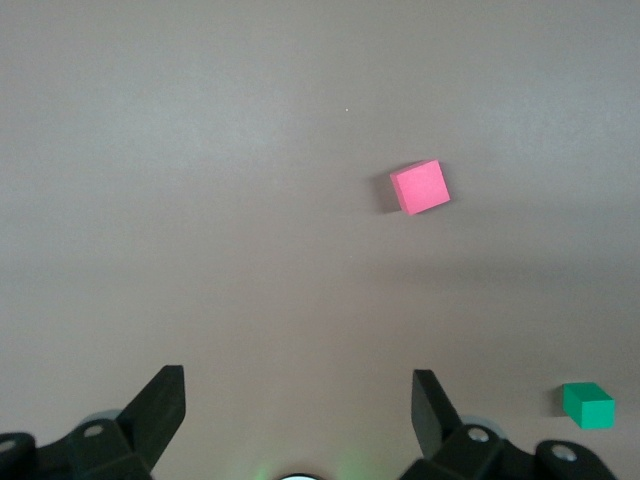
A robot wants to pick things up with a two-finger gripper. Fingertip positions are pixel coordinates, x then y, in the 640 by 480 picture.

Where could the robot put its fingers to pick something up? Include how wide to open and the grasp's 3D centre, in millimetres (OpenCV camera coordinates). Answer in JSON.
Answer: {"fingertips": [[391, 196], [445, 176]], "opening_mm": 81, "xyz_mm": [137, -84, 558]}

